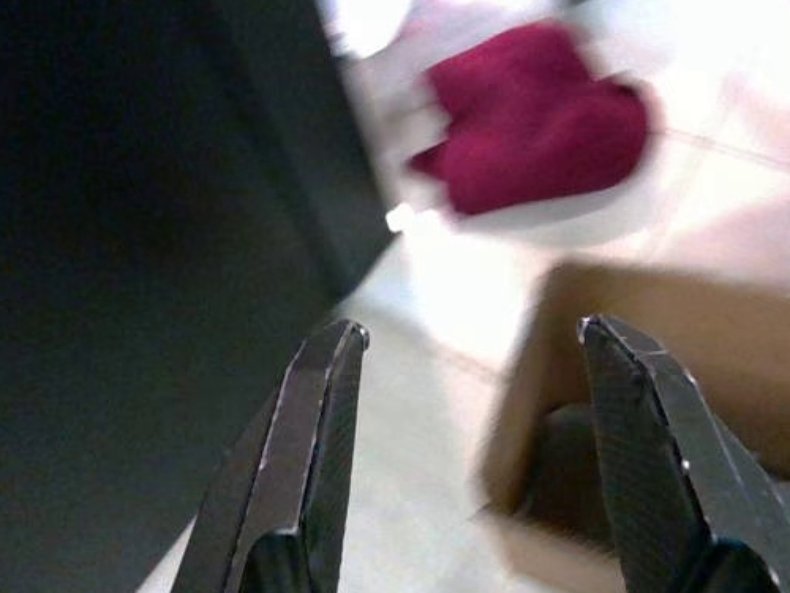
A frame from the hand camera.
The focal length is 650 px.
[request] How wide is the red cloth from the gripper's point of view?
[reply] About 0.309 m
